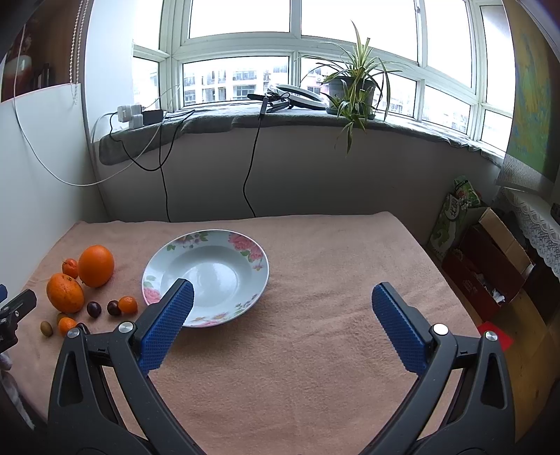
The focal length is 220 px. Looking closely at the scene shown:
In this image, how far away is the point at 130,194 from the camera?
52.0 cm

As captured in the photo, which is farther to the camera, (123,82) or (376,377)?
(123,82)

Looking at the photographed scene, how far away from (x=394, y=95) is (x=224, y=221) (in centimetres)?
143.4

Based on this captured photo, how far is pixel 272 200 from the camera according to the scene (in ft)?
1.864

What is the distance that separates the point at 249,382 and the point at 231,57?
1.393 m

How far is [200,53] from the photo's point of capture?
867mm

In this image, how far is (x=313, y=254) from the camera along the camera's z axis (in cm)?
34.7

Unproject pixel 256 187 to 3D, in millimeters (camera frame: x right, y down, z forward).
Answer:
(-64, -86, 545)

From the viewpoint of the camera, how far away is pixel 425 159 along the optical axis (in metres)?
0.548

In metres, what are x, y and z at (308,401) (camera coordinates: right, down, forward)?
(0.026, 0.177, 0.155)

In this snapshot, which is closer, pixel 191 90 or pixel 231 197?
pixel 231 197

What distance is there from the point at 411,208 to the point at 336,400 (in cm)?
66.8

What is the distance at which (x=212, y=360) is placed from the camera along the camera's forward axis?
190 millimetres

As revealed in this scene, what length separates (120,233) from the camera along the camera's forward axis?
0.377m

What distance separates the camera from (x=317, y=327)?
233mm

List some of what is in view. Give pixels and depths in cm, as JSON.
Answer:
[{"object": "flowered plate", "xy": [259, 276], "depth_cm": 27.4}]

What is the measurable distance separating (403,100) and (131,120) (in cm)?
156.7

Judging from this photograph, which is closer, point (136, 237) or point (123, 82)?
point (136, 237)
